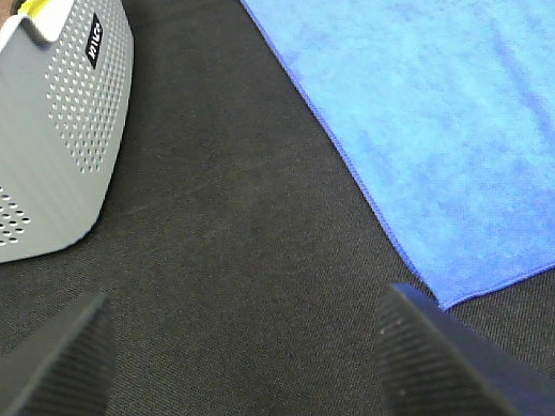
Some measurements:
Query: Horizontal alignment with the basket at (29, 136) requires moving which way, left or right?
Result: left
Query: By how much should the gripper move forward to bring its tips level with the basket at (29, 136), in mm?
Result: 236
